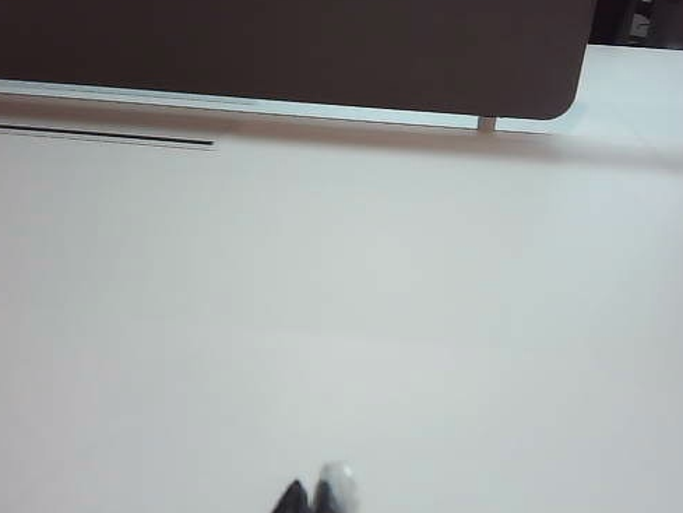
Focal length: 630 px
which is deeper the spot at (344, 498) or the spot at (261, 369)
=> spot at (261, 369)
What depth does the camera see the spot at (377, 174) at? Answer in centimeters. Leave out the unit.
=> 68.4
The spot at (377, 174) is how far from the spot at (303, 467)? Answer in centimeters. Leave out the unit.
=> 41.8
Pick the farther one: the spot at (524, 231) or the spot at (682, 28).
=> spot at (682, 28)
please estimate depth for the spot at (650, 158)
Answer in centimeters. Leave out the unit.
=> 76.7
